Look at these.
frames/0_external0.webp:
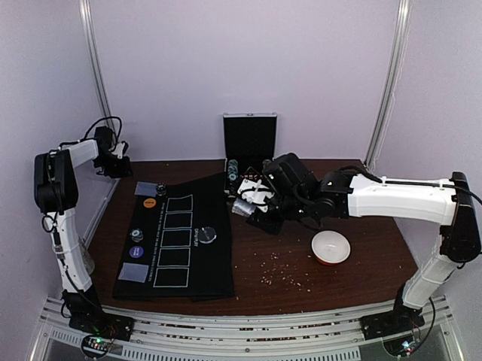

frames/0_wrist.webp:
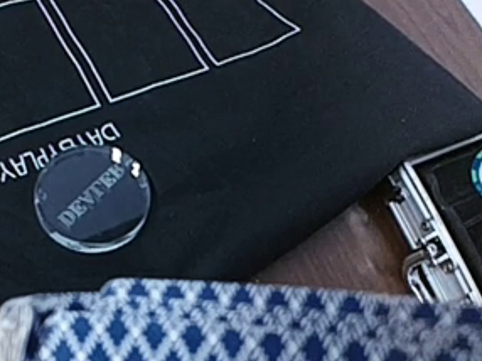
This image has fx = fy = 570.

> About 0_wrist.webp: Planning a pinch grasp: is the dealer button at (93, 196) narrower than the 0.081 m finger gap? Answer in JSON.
{"answer": true}
